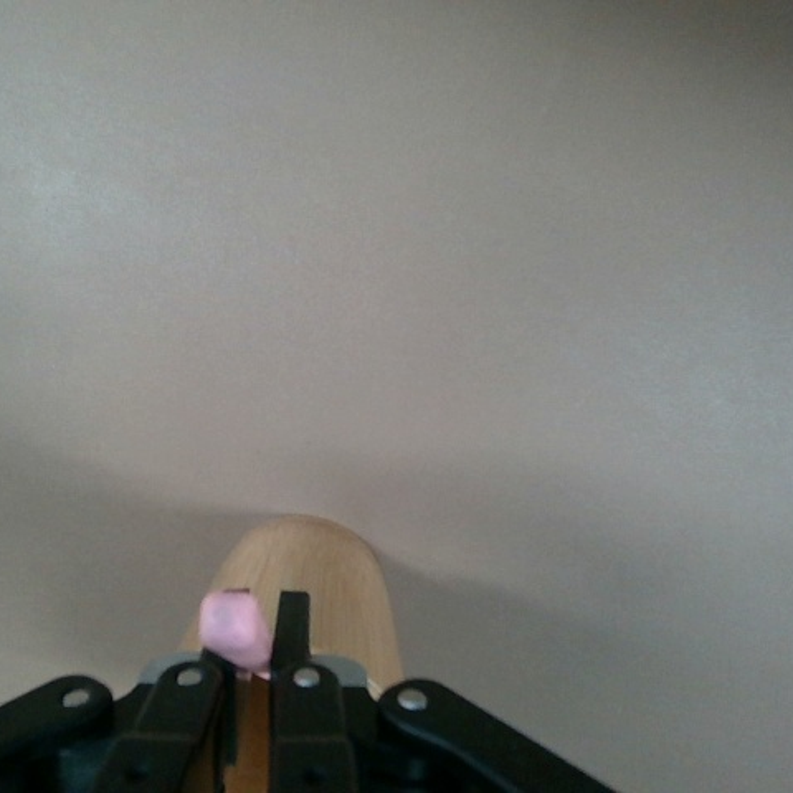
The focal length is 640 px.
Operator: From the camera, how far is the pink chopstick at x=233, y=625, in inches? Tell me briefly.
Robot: Seen from the camera, the pink chopstick at x=233, y=625 lies at a depth of 5.5 in.
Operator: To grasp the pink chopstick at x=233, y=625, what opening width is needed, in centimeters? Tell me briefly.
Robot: The width of the pink chopstick at x=233, y=625 is 1.5 cm.
